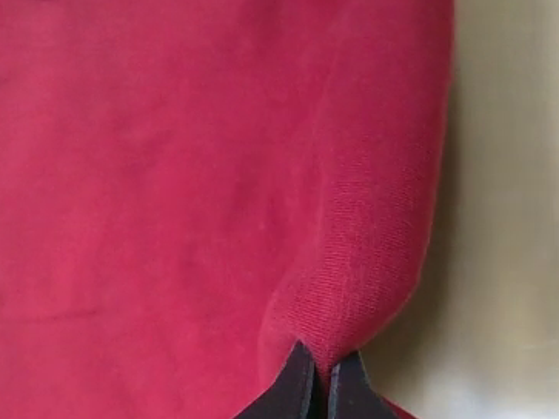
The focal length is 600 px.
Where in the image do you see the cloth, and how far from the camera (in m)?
(211, 194), 0.295 m

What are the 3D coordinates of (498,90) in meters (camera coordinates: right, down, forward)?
(0.083, -0.045, 0.227)

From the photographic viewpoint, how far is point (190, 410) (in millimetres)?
287

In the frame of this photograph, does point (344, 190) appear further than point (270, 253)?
No

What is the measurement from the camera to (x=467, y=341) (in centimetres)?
22.5

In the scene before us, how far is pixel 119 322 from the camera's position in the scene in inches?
12.55

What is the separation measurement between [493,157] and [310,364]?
0.137 m

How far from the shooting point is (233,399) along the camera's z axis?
0.276 m

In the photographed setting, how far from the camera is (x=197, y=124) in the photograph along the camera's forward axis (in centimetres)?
30.2

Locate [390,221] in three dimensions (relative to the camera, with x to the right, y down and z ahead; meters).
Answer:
(0.026, 0.003, 0.138)

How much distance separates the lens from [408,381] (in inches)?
9.29

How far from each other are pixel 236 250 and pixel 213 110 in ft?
0.222

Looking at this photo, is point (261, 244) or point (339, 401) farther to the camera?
point (261, 244)

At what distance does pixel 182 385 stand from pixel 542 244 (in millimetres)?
180

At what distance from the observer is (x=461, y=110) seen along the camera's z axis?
23.3 centimetres

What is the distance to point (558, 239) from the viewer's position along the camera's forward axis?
210mm

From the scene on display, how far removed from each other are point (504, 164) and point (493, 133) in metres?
0.013

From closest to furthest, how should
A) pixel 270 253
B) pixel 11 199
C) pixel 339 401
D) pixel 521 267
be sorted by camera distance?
pixel 339 401 → pixel 521 267 → pixel 270 253 → pixel 11 199
